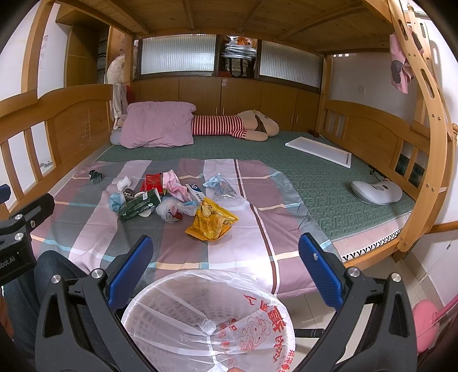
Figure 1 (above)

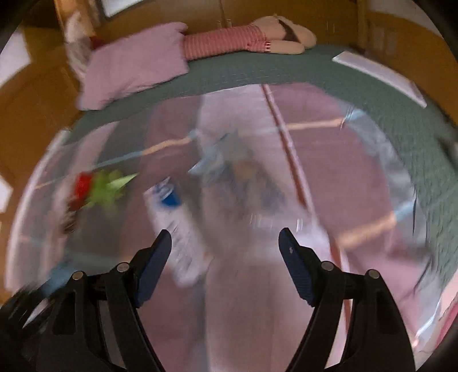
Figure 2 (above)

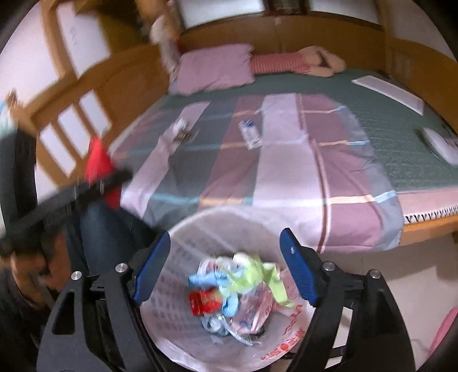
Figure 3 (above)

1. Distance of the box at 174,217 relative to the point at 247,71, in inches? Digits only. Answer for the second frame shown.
19.6
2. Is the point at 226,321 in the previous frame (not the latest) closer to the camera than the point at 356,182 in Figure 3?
yes
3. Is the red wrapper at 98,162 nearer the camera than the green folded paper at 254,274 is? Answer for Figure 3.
yes
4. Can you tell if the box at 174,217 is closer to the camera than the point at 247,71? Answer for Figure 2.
yes
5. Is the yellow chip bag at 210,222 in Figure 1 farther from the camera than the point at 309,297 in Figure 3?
yes
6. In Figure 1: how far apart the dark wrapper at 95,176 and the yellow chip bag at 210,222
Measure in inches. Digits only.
21.8
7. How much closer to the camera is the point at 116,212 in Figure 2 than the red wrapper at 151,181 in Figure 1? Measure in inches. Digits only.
12.6
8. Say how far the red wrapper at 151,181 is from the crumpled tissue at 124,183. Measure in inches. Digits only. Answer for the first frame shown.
5.3
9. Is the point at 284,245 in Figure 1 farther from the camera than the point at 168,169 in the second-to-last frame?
yes
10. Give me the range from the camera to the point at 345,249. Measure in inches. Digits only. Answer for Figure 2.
5.9
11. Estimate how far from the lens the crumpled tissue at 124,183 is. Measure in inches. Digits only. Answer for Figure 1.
22.8
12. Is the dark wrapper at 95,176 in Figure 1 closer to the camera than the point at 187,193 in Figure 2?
no
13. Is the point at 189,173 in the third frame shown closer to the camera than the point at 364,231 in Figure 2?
no
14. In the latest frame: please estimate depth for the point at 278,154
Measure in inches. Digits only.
17.2
